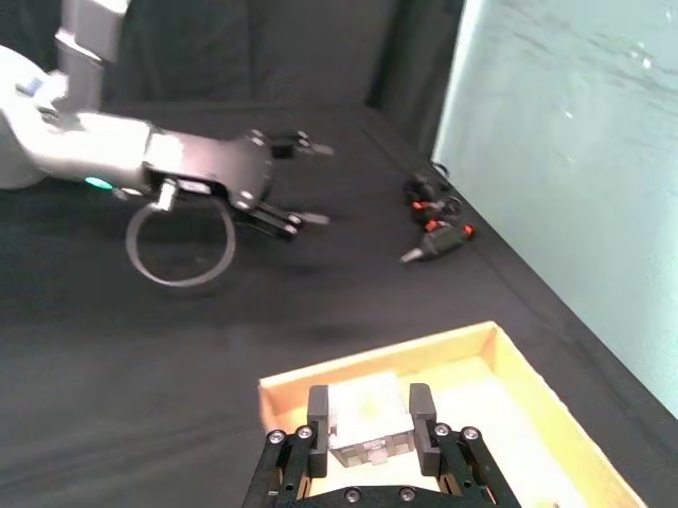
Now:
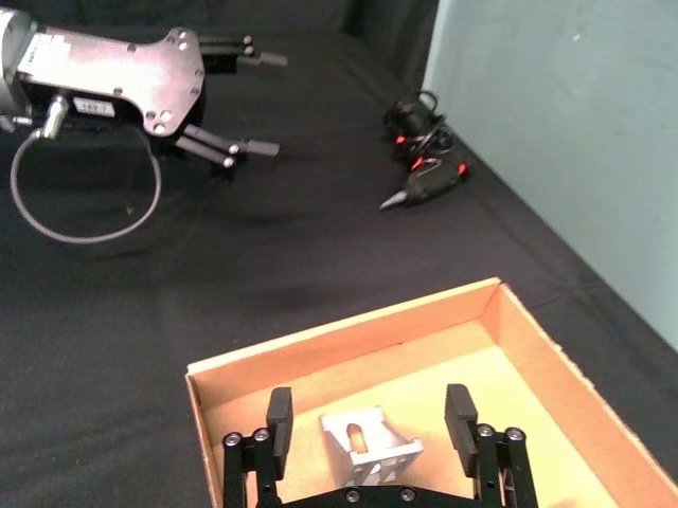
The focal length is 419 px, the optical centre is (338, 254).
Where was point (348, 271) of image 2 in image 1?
[374, 313]
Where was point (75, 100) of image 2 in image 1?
[179, 181]
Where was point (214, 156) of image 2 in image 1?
[278, 223]
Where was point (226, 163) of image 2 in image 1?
[289, 230]
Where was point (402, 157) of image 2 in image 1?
[418, 218]
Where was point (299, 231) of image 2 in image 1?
[334, 279]
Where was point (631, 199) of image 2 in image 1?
[622, 256]
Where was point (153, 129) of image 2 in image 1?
[236, 204]
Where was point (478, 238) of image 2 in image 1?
[481, 289]
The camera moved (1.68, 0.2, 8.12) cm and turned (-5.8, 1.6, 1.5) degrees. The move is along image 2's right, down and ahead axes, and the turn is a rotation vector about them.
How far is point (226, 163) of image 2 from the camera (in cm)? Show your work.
Same point in image 1: (289, 230)
Lens distortion: small
Corrected for the turn = (289, 230) rotated by (5.8, -1.6, -1.5) degrees = (275, 188)
Shift in x = 275 − 226 = 49 px
Pixels from centre = 275 − 338 = -63 px
Depth = (focal length × move right − pixels from centre × move ahead) ÷ shift = (419 × 1.68 − (-63) × 8.12) ÷ 49 = (703.92 − (-511.56)) ÷ 49 = 1215.48 ÷ 49 = 24.8 cm
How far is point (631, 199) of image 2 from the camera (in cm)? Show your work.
Same point in image 1: (622, 256)
Lens distortion: small
Corrected for the turn = (622, 256) rotated by (5.8, -1.6, -1.5) degrees = (606, 207)
Shift in x = 606 − 631 = -25 px
Pixels from centre = 606 − 338 = 268 px
Depth = (focal length × move right − pixels from centre × move ahead) ÷ shift = (419 × 1.68 − 268 × 8.12) ÷ (-25) = (703.92 − 2176.16) ÷ (-25) = -1472.24 ÷ (-25) = 58.9 cm
